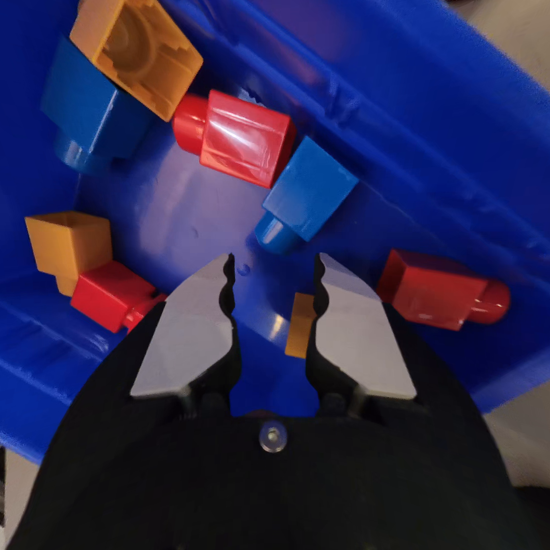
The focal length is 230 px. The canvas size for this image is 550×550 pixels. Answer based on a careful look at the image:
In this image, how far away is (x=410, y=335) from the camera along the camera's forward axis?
0.253ft

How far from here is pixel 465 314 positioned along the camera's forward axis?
12.0cm

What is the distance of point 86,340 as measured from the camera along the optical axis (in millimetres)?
163

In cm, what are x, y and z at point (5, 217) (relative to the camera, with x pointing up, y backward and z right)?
(3.5, -13.8, -16.1)

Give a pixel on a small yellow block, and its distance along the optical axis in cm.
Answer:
(299,324), 14.3 cm

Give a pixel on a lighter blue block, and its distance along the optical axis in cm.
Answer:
(303, 196), 11.2 cm

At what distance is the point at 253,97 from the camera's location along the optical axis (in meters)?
0.126

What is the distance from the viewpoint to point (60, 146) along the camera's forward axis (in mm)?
127

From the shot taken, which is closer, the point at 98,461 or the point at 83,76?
the point at 98,461

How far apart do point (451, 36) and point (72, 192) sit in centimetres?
21.5

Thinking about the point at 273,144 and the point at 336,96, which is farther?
the point at 273,144

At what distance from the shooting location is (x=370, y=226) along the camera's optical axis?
0.142 meters

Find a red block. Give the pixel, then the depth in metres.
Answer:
(238, 139), 0.107 metres

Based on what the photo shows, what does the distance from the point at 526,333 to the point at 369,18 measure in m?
0.148

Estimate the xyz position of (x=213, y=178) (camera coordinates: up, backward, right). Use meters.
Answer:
(0.062, -0.148, -0.040)

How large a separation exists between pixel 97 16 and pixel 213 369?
0.442ft

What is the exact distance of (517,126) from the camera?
3.9 centimetres

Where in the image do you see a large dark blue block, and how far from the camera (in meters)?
(89, 119), 0.115 meters

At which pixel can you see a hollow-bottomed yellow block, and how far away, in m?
(137, 56), 0.116 m

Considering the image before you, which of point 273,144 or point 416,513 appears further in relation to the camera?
point 273,144

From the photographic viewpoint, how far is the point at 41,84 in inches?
4.50

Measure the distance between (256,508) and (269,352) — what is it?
0.156 m
